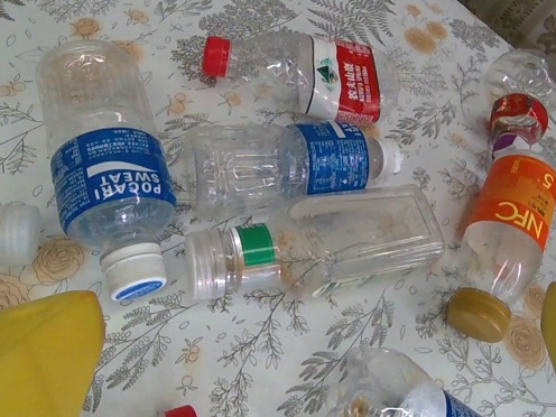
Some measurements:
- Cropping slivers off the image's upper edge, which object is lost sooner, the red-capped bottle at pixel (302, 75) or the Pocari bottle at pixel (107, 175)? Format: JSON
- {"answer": "the red-capped bottle"}
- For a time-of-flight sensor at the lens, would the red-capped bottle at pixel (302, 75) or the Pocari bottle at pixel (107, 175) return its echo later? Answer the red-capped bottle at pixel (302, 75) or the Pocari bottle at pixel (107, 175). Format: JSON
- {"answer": "the red-capped bottle"}
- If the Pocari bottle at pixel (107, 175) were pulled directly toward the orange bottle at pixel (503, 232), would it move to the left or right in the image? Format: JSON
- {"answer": "right"}
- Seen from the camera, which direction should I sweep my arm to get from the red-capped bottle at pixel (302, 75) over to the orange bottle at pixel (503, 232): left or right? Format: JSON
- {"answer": "right"}
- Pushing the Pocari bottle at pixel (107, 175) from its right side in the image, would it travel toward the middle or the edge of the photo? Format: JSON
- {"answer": "the edge"}
